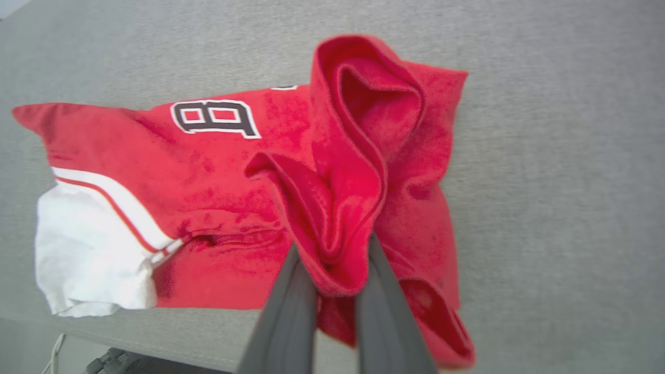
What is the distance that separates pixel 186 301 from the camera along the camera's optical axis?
0.583ft

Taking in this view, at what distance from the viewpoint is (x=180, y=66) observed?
0.21m

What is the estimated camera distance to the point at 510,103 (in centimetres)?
14.8

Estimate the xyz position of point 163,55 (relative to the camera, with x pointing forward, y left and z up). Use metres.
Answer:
(0.225, 0.151, 0.117)

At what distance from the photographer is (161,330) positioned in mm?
187

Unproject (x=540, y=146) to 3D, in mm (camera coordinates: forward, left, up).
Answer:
(141, -118, 22)

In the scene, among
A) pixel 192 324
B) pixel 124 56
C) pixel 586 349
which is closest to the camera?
pixel 586 349

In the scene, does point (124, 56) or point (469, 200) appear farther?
point (124, 56)

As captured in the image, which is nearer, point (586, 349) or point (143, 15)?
point (586, 349)

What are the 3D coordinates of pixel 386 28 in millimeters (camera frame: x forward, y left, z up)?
(176, -38, 109)

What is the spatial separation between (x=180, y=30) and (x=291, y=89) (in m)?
0.15

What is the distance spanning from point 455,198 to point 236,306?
0.16 meters

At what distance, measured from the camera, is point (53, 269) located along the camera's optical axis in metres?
0.19

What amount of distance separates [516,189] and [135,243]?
0.24 m

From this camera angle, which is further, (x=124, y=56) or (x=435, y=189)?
(x=124, y=56)

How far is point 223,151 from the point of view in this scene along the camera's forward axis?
17.3cm

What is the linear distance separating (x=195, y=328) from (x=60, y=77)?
0.31 meters

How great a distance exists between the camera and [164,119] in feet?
0.61

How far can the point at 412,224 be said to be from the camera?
0.439ft

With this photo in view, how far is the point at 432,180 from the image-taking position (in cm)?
13.9

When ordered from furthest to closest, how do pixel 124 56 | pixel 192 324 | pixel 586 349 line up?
pixel 124 56 → pixel 192 324 → pixel 586 349

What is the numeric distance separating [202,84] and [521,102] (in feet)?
0.74

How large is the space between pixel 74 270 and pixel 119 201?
0.235 feet
